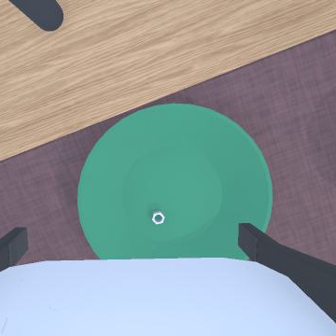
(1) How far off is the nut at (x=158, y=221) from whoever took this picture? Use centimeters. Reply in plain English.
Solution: From the viewpoint of this photo, the nut at (x=158, y=221) is 25.8cm away.
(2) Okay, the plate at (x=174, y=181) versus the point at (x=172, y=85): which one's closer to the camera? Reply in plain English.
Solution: Looking at the plate at (x=174, y=181) and the point at (x=172, y=85), the camera sits closer to the plate at (x=174, y=181).
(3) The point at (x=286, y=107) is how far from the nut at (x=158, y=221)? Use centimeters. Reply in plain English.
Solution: From the nut at (x=158, y=221) to the point at (x=286, y=107) it is 14.2cm.
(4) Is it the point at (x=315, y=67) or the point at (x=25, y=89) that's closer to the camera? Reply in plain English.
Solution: Of the point at (x=315, y=67) and the point at (x=25, y=89), the camera is closer to the point at (x=315, y=67).
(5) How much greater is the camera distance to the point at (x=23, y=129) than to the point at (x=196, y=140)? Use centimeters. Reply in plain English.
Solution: From the camera, the point at (x=23, y=129) is more distant than the point at (x=196, y=140) by 68.4cm.
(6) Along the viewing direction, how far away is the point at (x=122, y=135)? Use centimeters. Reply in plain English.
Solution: The point at (x=122, y=135) appears at a camera distance of 23.2cm.
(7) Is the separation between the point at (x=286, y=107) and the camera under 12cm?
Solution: No
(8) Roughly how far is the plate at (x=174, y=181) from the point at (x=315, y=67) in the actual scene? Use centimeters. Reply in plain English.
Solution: The plate at (x=174, y=181) and the point at (x=315, y=67) are 14.6cm apart.
